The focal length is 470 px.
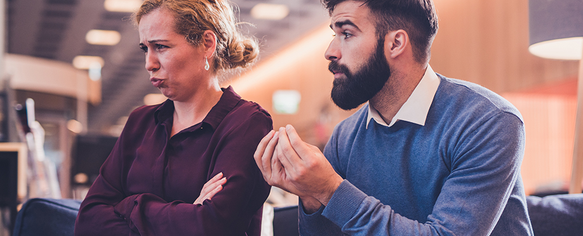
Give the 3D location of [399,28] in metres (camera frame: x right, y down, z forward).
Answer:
(0.30, -0.25, 1.31)

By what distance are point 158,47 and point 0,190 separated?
309 cm

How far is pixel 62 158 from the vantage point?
12.3 m

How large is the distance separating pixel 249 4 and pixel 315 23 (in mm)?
1664

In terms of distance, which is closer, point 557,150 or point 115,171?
point 115,171

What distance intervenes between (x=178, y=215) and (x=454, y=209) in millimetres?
683

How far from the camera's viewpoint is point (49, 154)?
467 inches

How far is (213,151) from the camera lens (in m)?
1.35

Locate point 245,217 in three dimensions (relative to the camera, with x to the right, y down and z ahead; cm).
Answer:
(-13, 28, 130)

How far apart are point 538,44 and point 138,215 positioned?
2014mm

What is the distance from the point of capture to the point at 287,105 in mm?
10451

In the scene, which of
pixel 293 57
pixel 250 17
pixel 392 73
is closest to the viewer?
pixel 392 73

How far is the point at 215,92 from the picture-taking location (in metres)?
1.52

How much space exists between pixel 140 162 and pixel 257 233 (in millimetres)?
413

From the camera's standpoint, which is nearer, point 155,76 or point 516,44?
point 155,76

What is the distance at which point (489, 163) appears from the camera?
1.06 meters

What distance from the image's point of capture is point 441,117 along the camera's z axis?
3.97 feet

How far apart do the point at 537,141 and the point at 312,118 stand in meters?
5.12

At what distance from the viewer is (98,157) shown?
4.81 metres

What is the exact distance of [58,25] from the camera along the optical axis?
9.18 m

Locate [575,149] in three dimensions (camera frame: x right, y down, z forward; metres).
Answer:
(1.33, 0.15, 2.18)

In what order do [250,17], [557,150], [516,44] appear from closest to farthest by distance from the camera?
[516,44] < [557,150] < [250,17]

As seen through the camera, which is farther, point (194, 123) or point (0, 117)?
point (0, 117)
